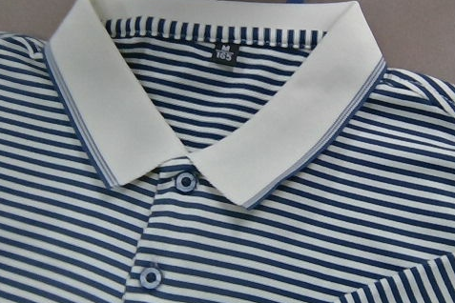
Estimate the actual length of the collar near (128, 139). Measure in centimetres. 16.3 cm.
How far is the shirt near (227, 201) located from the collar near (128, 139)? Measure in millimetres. 63 mm.
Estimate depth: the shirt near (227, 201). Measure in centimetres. 22.7 cm.
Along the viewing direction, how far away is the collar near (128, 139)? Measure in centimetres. 23.5 cm.
